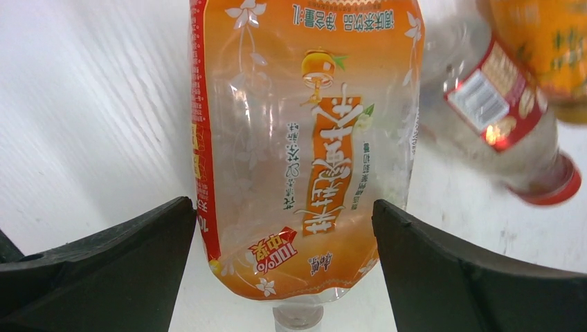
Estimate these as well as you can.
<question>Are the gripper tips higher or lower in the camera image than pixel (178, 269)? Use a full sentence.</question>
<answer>The gripper tips are higher in the camera image.</answer>
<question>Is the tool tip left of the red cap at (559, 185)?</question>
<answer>Yes</answer>
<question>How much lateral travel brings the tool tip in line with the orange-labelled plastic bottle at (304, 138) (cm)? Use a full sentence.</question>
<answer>The sideways correction needed to align the end effector with the orange-labelled plastic bottle at (304, 138) is 1.0 cm right.</answer>
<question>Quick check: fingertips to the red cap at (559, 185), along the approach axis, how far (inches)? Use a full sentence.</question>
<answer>Depth-wise, along the approach, the red cap at (559, 185) lies in front of the fingers by 1.3 in.</answer>
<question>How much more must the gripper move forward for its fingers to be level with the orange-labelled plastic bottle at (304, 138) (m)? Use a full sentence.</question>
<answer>Along where the gripper points, the separation between its tips and the orange-labelled plastic bottle at (304, 138) is 0.008 m.</answer>
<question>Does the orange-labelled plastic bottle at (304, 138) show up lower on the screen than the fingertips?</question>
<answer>No.</answer>
